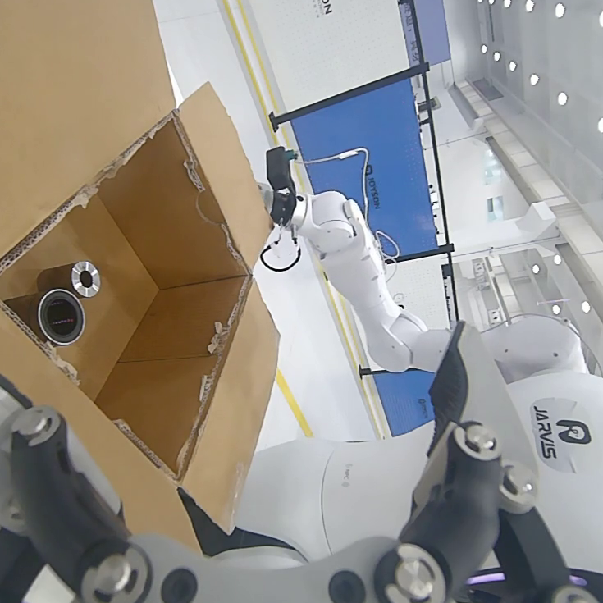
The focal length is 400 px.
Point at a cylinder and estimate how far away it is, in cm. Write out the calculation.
Location: (61, 316)
Edges: (35, 293), (77, 339)
Span in pixels = √((77 − 35)² + (339 − 293)²) = 62 px
Actual span ≈ 5.3 cm
Distance from the camera = focal length × actual span / span in pixels = 400 × 5.3 / 62 = 34.2 cm
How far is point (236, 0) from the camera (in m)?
2.511
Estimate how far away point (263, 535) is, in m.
0.633
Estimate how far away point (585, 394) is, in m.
0.453
